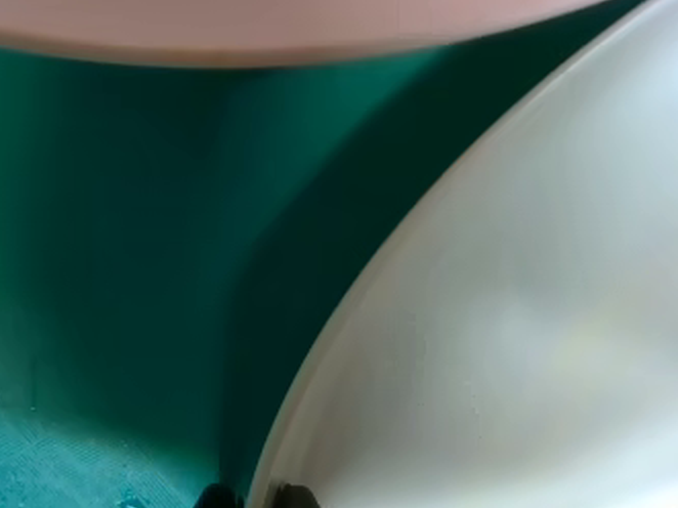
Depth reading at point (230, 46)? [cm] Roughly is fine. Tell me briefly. Judging by eye, point (230, 46) is 7 centimeters from the camera.
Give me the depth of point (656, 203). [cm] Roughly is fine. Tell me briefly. In camera coordinates, point (656, 203) has a depth of 9 centimeters.
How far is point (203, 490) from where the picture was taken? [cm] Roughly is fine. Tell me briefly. From the lens, point (203, 490) is about 10 centimeters away.
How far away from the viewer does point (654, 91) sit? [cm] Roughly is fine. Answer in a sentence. From the viewpoint of this photo, point (654, 91) is 9 centimeters away.
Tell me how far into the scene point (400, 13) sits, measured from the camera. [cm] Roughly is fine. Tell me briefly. Point (400, 13) sits 7 centimeters from the camera.
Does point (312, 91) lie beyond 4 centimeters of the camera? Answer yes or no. Yes
